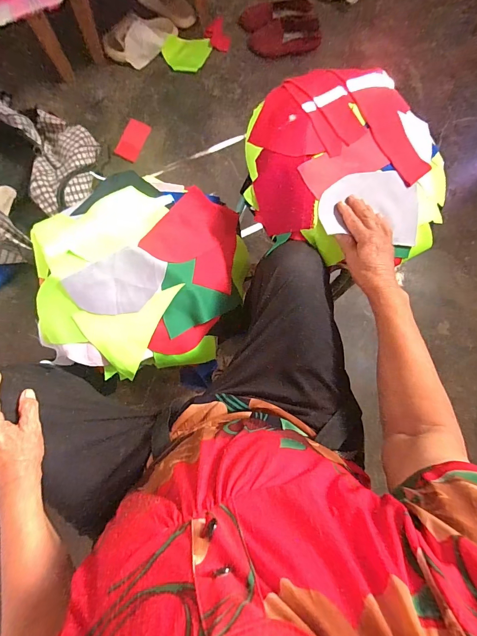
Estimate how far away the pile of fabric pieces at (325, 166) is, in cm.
55.8
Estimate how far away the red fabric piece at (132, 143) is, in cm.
100.1
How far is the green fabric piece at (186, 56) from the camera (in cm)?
104.9
